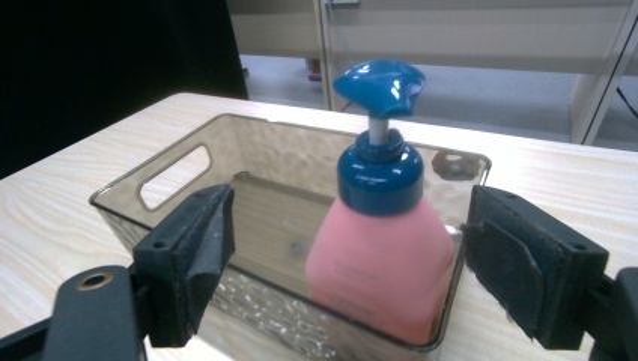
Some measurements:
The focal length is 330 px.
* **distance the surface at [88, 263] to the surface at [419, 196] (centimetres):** 31.0
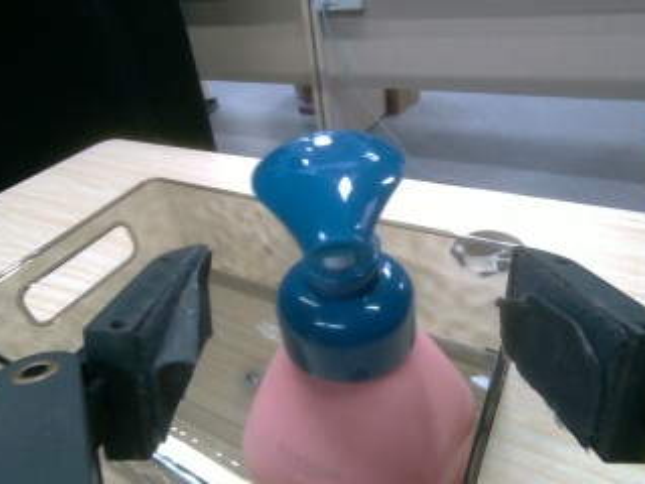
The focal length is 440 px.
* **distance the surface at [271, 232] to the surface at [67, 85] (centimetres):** 118.5
